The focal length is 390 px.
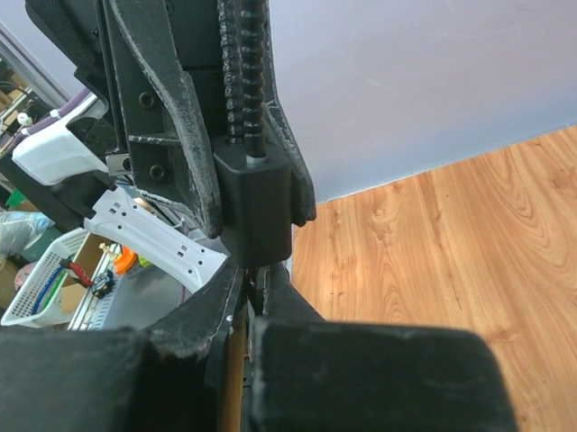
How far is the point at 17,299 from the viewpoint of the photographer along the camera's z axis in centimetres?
117.3

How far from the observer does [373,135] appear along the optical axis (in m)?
0.726

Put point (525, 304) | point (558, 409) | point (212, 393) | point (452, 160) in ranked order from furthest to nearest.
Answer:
point (452, 160) → point (525, 304) → point (558, 409) → point (212, 393)

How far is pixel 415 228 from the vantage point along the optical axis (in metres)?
0.640

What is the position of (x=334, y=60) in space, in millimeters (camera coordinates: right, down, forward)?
(74, -252, 631)

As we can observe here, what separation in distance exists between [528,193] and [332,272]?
31.6 cm

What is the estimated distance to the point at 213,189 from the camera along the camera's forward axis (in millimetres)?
104

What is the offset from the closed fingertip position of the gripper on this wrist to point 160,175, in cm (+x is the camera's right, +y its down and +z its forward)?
(-3.9, -3.4, 1.2)

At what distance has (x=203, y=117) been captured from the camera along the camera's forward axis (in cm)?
11.9

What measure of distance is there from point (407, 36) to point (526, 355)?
0.466 m

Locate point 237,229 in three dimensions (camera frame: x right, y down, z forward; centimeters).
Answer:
(-1.4, 0.4, 10.3)

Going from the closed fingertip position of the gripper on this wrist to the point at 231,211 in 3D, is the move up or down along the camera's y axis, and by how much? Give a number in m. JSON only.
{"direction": "up", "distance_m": 0.018}

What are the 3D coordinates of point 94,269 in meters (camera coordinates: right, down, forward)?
(-0.542, 0.150, 1.044)

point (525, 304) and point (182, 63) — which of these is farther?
point (525, 304)

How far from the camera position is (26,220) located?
2662mm

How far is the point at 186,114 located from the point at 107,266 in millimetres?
988

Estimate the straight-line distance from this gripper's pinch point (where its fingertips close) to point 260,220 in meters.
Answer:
0.049

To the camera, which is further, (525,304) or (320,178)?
(320,178)

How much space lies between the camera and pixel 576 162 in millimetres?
589

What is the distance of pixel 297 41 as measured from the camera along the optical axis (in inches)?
24.04

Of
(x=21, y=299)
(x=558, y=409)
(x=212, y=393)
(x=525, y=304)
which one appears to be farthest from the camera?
(x=21, y=299)

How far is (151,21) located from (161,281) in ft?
2.559

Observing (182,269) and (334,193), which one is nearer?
(182,269)

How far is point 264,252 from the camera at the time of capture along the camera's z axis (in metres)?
0.106

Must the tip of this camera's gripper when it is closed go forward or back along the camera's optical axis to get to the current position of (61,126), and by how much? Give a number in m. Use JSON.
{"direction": "forward", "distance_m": 0.183}

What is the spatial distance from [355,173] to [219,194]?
0.706 metres

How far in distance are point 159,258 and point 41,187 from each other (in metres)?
0.167
